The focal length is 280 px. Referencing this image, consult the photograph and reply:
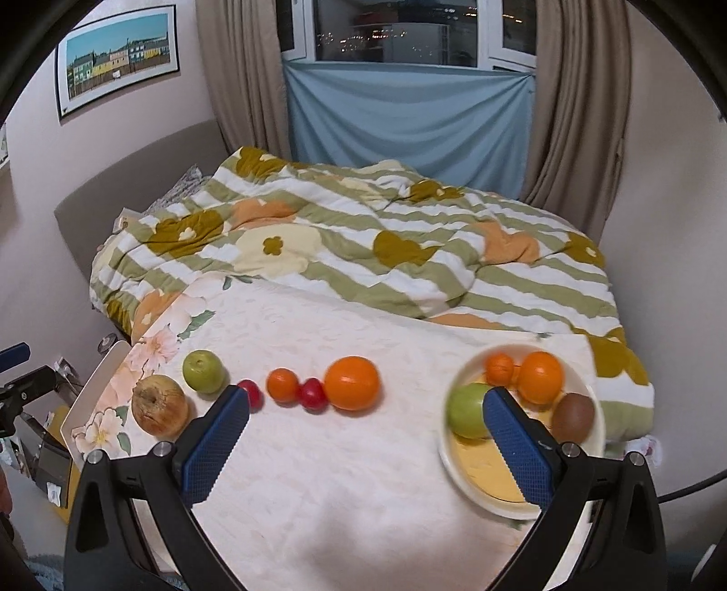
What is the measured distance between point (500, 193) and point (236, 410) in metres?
1.570

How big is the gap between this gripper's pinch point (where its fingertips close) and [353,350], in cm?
20.8

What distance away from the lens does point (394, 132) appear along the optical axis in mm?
1250

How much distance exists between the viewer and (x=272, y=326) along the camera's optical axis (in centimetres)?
36.8

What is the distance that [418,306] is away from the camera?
0.585 meters

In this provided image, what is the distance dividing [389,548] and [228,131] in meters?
1.872

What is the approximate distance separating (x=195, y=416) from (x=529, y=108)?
1603 mm

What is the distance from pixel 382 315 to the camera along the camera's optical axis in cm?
38.4

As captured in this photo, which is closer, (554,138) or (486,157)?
(554,138)

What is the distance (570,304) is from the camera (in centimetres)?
60.7

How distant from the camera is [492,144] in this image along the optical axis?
111.5 centimetres

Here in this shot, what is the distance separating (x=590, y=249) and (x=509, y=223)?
35.9 centimetres

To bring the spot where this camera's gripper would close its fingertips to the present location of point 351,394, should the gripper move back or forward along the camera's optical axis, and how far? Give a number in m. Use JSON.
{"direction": "forward", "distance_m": 0.131}

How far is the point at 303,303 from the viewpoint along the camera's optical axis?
0.396 meters

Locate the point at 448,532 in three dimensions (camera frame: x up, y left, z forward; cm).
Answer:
(-20.3, -7.7, 18.7)

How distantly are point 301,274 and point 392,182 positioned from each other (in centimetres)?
60.6

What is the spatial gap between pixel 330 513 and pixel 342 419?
10.1 cm

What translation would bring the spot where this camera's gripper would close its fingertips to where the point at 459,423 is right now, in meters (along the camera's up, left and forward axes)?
(-0.067, -0.086, 0.101)

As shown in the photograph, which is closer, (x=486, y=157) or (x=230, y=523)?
(x=230, y=523)

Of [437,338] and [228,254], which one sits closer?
[437,338]

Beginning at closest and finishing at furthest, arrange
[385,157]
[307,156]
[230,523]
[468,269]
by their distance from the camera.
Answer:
1. [230,523]
2. [468,269]
3. [385,157]
4. [307,156]

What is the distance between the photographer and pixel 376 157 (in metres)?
1.380

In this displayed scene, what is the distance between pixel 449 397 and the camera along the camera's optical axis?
0.255m

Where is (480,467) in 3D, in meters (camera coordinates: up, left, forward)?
(-0.152, -0.114, 0.224)

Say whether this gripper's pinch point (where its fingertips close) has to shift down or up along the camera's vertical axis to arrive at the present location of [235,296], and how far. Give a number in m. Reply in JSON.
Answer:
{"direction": "up", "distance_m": 0.059}

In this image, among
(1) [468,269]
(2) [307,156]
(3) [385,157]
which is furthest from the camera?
(2) [307,156]

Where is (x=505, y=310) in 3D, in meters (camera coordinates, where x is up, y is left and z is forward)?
(0.000, -0.341, 0.609)
